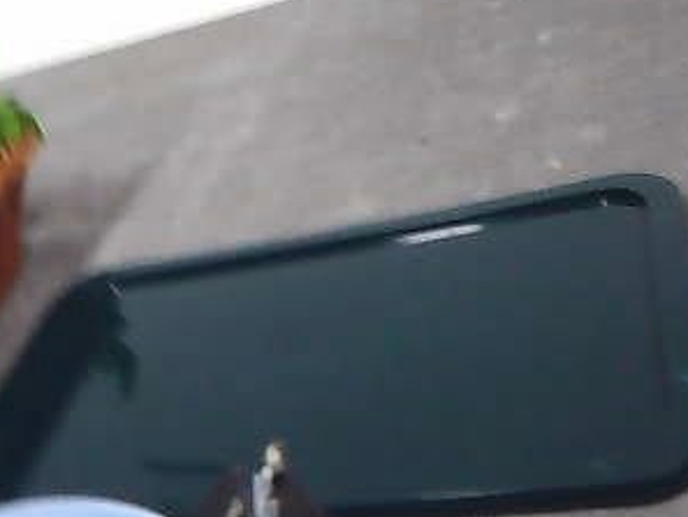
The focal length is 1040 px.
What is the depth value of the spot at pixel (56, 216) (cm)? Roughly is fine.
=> About 57 cm from the camera.
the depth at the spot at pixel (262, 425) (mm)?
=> I'd say 355 mm.
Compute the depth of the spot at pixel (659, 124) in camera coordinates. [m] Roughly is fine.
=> I'd say 0.45 m.
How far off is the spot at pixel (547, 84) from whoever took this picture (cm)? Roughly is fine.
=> Roughly 51 cm from the viewpoint.
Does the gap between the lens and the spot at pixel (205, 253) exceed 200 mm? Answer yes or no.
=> Yes
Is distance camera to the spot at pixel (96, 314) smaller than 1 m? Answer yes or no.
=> Yes
